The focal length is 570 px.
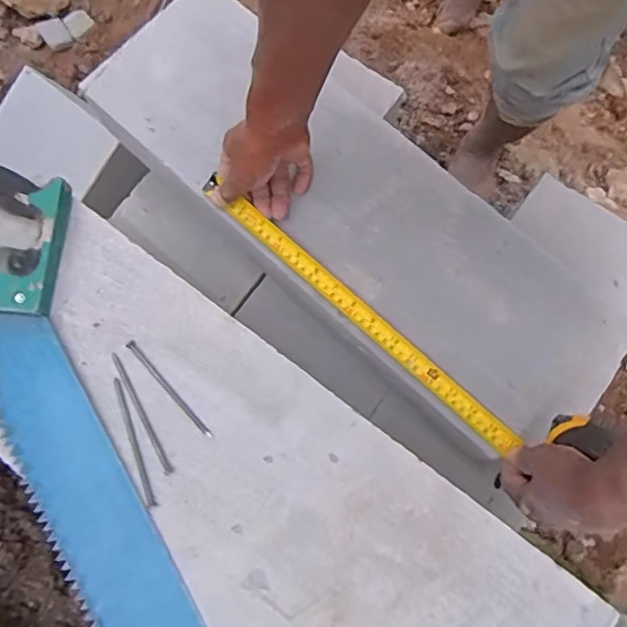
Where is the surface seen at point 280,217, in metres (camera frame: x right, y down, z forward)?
(-0.035, -0.099, 0.588)

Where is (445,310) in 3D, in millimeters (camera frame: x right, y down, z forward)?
(135, -3, 579)

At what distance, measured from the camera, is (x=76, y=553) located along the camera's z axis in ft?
1.43

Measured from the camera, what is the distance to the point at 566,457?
45.0cm

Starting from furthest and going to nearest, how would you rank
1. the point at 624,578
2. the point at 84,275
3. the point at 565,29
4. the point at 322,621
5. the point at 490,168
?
the point at 490,168 > the point at 624,578 > the point at 565,29 > the point at 84,275 > the point at 322,621

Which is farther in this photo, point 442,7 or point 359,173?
point 442,7

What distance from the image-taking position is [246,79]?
2.059 ft

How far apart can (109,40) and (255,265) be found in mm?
743

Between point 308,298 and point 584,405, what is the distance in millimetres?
335

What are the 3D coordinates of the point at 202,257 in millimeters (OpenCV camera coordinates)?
(-137, -69, 701)

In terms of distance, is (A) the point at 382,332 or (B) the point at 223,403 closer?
(B) the point at 223,403

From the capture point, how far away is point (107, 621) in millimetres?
428

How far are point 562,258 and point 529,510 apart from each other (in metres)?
0.33

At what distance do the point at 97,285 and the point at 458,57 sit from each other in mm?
891

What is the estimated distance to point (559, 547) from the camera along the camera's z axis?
802 mm

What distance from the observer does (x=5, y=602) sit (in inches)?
25.84

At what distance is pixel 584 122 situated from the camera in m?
1.09

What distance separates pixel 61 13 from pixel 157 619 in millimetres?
1202

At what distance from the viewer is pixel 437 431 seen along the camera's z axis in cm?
64.6

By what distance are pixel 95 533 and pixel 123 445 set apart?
0.222 ft

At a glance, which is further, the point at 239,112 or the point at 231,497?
the point at 239,112

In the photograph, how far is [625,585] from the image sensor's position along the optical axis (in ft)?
2.65

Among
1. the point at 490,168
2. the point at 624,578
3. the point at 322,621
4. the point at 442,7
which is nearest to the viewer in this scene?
the point at 322,621
